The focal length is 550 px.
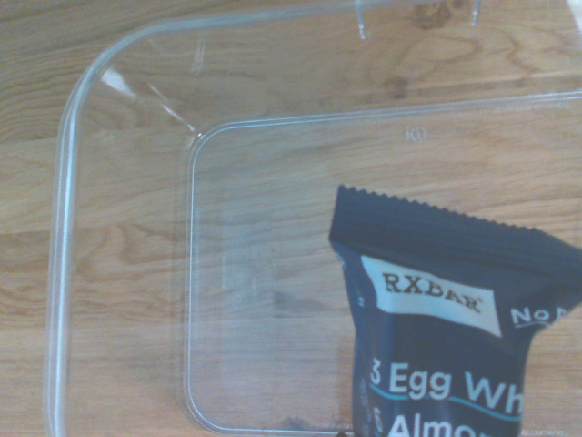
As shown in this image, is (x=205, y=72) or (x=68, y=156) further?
(x=205, y=72)

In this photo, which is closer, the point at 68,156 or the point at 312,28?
the point at 68,156

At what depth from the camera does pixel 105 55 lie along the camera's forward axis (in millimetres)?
216

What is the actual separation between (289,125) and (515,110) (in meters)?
0.106

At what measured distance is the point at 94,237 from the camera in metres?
0.292

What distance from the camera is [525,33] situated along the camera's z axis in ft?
0.851

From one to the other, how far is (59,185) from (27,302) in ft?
0.367

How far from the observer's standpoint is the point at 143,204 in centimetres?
28.8

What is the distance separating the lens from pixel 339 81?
10.83 inches

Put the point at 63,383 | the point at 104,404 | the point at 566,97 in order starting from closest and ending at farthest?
the point at 63,383, the point at 566,97, the point at 104,404

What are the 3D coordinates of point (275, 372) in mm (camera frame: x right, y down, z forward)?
(-8, 75, 262)

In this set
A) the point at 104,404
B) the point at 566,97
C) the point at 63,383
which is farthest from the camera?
the point at 104,404

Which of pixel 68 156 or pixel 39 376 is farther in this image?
pixel 39 376

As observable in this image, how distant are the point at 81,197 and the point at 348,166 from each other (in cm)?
14.4

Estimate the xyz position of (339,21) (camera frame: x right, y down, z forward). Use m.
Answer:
(0.024, -0.097, 0.280)

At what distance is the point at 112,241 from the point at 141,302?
36mm

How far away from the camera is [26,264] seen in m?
0.298

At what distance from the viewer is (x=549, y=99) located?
0.829 ft

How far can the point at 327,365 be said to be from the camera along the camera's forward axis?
0.257 m

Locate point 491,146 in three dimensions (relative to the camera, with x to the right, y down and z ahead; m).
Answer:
(0.092, -0.031, 0.255)

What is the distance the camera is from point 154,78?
0.975 ft

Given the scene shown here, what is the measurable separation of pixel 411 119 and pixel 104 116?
16.3cm

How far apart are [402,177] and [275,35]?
0.326 feet
